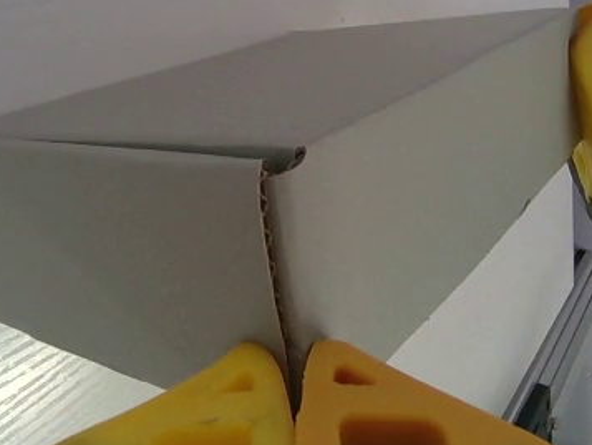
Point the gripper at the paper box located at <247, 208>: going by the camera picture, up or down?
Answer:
up
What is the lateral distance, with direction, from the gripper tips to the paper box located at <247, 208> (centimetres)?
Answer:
left 0.5 centimetres
